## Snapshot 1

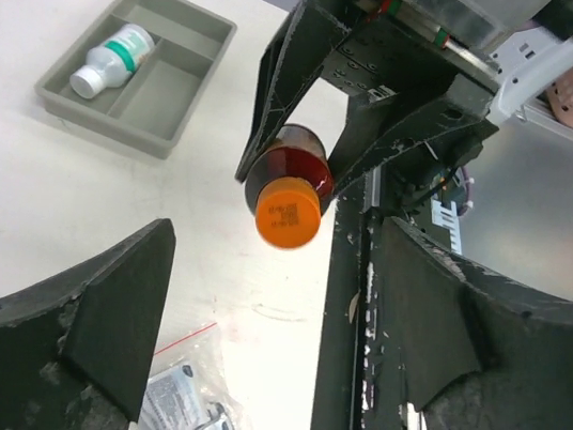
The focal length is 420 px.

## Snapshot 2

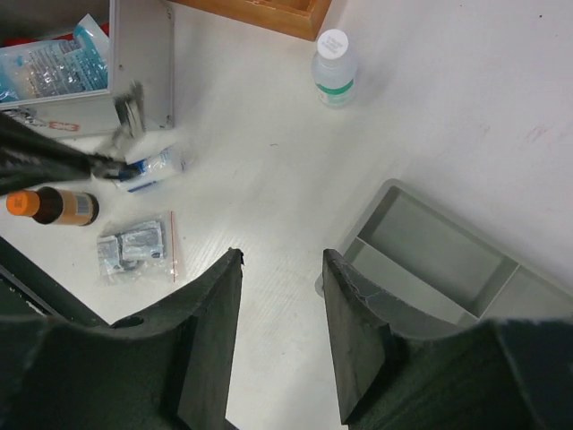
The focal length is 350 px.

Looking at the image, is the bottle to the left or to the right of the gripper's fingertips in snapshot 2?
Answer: left
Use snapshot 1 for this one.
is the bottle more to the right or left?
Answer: left
